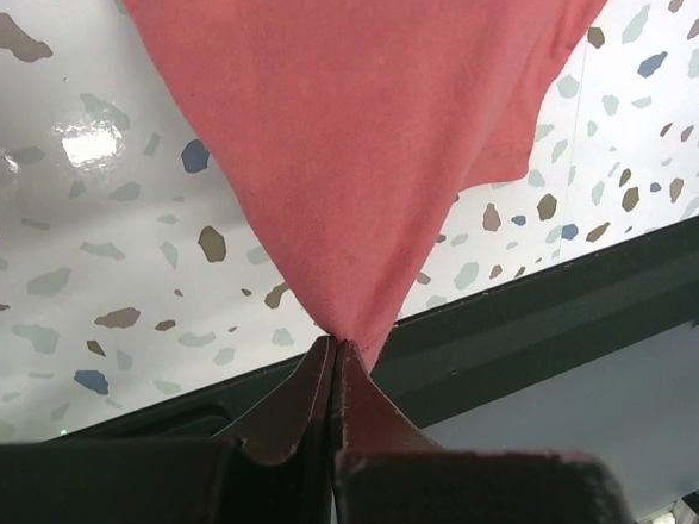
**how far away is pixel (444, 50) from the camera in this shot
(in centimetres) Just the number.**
20.2

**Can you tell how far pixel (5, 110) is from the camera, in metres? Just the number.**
0.179

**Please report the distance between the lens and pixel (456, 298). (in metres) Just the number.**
0.307

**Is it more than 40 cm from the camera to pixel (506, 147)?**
nope

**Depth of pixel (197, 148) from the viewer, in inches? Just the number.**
8.2

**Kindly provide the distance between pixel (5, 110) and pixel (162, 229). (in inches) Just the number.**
2.9

